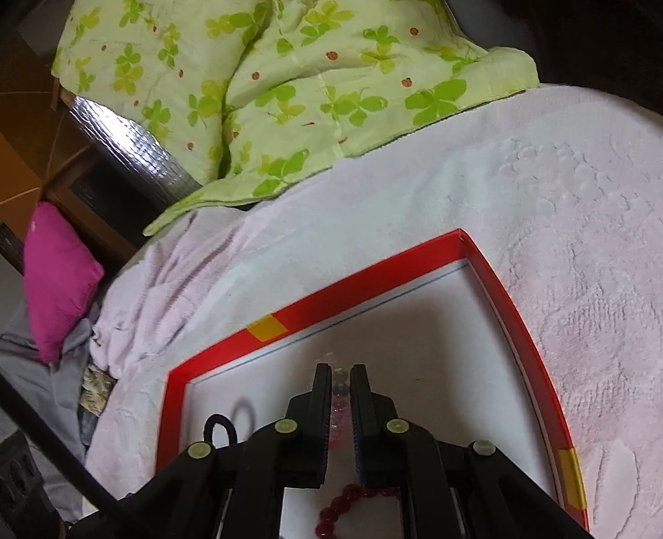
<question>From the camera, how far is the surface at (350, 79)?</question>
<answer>16.4 inches.</answer>
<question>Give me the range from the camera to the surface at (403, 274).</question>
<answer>6.2 inches.</answer>
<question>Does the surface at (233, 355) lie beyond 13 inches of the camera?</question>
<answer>No.</answer>
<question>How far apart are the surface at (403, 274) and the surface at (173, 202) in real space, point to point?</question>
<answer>34.5 inches.</answer>
